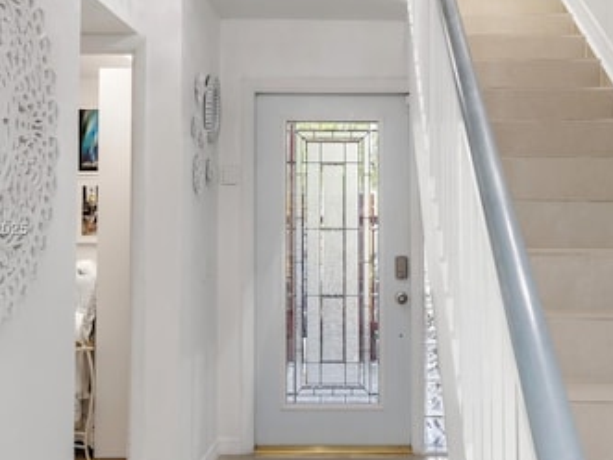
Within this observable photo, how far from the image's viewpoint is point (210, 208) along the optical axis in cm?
428

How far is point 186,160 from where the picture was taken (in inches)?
145

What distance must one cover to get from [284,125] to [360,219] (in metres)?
0.71

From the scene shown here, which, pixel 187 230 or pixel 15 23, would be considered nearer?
pixel 15 23

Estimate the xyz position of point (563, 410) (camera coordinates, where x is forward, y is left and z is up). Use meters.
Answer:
(0.89, -0.30, -0.21)

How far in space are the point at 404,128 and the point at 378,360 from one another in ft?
4.41

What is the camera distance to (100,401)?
4408 millimetres

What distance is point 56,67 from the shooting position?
8.44 feet

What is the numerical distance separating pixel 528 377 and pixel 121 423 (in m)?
3.81

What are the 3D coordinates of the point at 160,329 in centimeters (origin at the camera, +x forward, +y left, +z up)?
(358, 65, -45)

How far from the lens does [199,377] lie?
397 centimetres

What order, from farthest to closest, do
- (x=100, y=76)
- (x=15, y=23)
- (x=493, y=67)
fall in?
(x=100, y=76) > (x=493, y=67) > (x=15, y=23)

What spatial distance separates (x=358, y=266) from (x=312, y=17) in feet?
4.72

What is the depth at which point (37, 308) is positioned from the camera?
2.44 meters

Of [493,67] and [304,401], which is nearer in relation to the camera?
[493,67]

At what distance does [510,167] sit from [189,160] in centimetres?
156

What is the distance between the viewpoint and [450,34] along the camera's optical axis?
2.01 metres

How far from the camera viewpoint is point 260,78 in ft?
14.7

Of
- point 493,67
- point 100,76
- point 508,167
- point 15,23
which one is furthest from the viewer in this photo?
point 100,76

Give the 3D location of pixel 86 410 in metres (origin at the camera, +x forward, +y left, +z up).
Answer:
(4.50, 1.23, -1.02)

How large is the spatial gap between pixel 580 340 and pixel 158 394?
2.00m

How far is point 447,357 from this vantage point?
2122 millimetres

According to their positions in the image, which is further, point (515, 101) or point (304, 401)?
point (304, 401)
